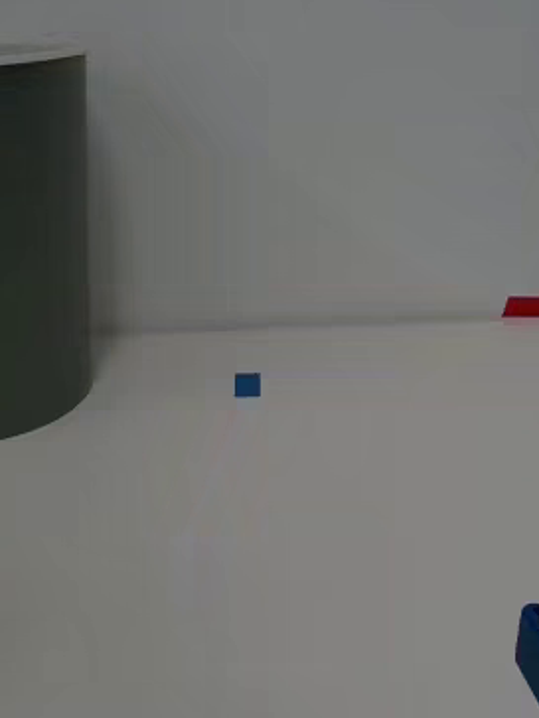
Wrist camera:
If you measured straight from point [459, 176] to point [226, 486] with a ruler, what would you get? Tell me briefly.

About 33.4 cm apart.

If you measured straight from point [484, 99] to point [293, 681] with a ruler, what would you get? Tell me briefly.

About 46.7 cm apart.

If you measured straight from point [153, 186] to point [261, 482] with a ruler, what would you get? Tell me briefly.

About 27.2 cm apart.

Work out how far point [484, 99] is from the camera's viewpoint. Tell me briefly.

It's roughly 61.1 cm from the lens.

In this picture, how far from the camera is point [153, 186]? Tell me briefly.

61.4 cm, roughly.

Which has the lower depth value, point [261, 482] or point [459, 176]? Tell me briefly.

Point [261, 482], it seems.

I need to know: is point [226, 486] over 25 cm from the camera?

Yes.

